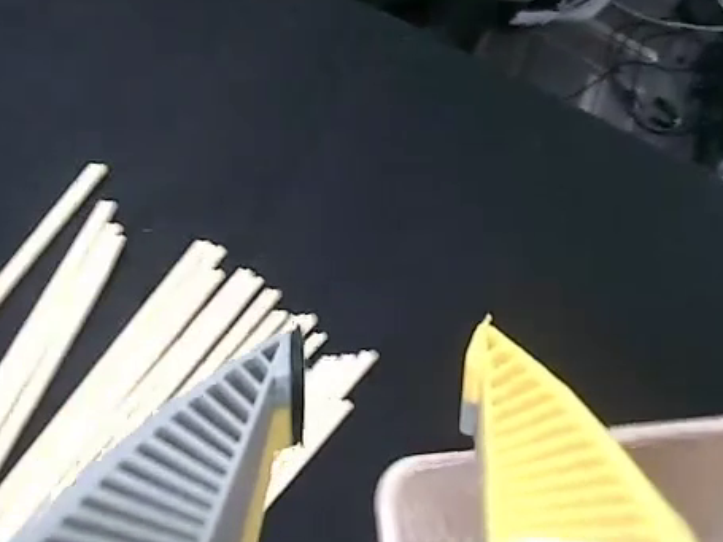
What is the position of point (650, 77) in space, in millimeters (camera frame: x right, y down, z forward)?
(576, -387, 1440)

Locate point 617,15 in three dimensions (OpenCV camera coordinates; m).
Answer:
(0.522, -0.522, 1.465)

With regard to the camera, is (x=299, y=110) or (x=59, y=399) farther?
(x=299, y=110)

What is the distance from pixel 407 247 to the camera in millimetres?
334

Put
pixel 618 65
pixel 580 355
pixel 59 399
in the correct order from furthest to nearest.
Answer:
pixel 618 65, pixel 580 355, pixel 59 399

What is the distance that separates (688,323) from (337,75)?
0.21 metres

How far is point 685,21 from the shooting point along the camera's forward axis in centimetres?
150.1

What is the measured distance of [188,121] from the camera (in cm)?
32.6

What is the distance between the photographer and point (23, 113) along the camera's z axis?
1.004 feet

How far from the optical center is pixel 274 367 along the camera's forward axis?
120 mm

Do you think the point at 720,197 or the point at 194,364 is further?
the point at 720,197

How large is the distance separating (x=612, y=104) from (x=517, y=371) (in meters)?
1.40

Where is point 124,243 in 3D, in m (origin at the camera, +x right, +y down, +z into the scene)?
(-0.100, -0.011, 0.302)

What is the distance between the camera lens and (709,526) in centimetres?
32.3

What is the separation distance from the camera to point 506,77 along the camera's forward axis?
0.38 meters

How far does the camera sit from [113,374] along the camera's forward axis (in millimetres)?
285

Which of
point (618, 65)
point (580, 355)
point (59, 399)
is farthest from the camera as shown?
point (618, 65)

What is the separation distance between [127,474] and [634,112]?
57.71 inches

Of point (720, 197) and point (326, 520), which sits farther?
point (720, 197)

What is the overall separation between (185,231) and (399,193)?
0.10 metres

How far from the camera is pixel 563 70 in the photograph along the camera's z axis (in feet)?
4.56

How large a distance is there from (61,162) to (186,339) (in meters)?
0.09

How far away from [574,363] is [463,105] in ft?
0.45
